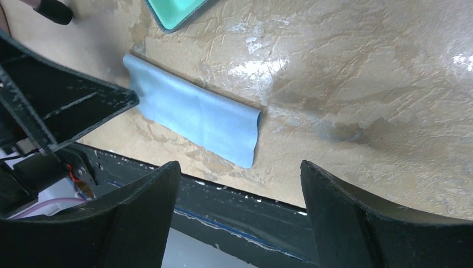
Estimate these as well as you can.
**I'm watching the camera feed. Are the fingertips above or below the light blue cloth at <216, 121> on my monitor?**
Below

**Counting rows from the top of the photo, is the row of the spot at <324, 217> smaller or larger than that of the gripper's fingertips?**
Larger

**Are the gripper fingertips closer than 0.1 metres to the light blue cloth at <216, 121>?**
Yes

